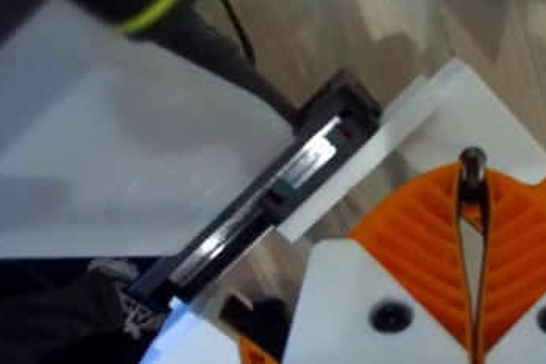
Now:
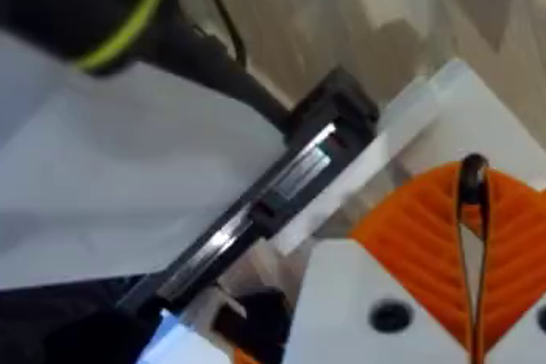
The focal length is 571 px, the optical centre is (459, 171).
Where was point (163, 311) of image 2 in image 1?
[172, 301]
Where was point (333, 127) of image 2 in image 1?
[338, 119]
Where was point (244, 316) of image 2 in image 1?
[250, 308]
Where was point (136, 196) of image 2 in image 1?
[156, 176]
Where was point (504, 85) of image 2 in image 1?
[500, 95]
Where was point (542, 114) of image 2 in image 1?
[536, 123]
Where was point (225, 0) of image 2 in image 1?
[232, 14]
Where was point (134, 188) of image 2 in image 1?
[155, 168]
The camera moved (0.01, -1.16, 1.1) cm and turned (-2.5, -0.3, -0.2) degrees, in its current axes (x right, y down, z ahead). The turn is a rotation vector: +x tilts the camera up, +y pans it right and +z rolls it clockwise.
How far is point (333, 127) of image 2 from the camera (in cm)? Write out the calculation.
Match in image 1: (338, 119)
Lens distortion: small
With the camera's turn undone = (338, 119) rotated by (2.5, 0.3, 0.2) degrees = (341, 93)
Shift in y = 93 − 127 = -34 px
Pixels from centre = 93 − 171 = -78 px
Depth = (focal length × move down − pixels from centre × move ahead) ÷ shift = (571 × (-1.16) − (-78) × 1.1) ÷ (-34) = (-662.36 − (-85.8)) ÷ (-34) = -576.56 ÷ (-34) = 17.0 cm
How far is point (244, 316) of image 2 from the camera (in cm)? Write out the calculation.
Match in image 1: (250, 308)
Lens distortion: small
With the camera's turn undone = (250, 308) rotated by (2.5, 0.3, 0.2) degrees = (255, 281)
Shift in y = 281 − 316 = -35 px
Pixels from centre = 281 − 171 = 110 px
Depth = (focal length × move down − pixels from centre × move ahead) ÷ shift = (571 × (-1.16) − 110 × 1.1) ÷ (-35) = (-662.36 − 121) ÷ (-35) = -783.36 ÷ (-35) = 22.4 cm
